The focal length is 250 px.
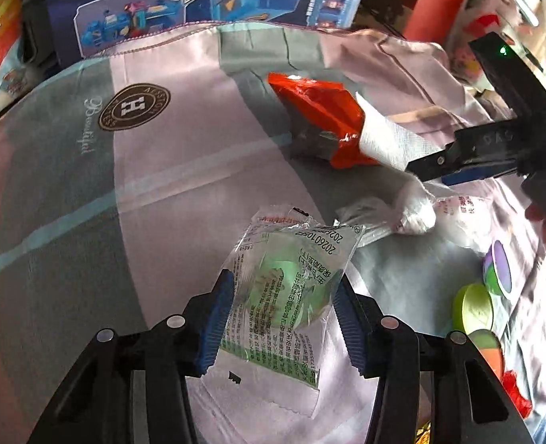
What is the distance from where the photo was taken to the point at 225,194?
0.169m

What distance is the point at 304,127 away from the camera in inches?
6.91

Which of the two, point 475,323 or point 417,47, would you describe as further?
point 417,47

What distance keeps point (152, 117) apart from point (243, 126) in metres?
0.090

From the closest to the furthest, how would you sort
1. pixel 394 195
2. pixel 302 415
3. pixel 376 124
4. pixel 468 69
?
1. pixel 302 415
2. pixel 376 124
3. pixel 394 195
4. pixel 468 69

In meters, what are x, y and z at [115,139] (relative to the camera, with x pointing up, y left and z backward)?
(0.073, 0.143, -0.181)

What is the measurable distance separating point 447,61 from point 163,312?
0.627m

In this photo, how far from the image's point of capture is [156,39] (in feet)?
0.650

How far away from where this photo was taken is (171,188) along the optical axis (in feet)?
0.540

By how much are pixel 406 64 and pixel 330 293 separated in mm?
430

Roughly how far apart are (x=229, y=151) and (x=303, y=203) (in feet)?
0.236

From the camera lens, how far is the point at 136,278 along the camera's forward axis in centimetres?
13.2

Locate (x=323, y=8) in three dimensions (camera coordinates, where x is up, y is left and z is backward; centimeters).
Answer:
(30.2, -6.8, -24.4)

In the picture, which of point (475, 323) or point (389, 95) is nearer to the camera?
point (475, 323)

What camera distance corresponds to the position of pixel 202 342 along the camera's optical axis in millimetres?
66

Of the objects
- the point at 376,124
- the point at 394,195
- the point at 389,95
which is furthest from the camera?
the point at 389,95

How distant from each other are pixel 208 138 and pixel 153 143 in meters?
0.048

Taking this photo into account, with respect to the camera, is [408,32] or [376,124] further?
[408,32]

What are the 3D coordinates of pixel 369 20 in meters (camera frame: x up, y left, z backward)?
(0.522, -0.247, -0.441)

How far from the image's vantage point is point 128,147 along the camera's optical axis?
0.584 feet

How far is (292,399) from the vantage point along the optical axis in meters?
0.112

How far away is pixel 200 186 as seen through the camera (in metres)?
0.169

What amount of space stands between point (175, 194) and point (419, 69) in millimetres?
441
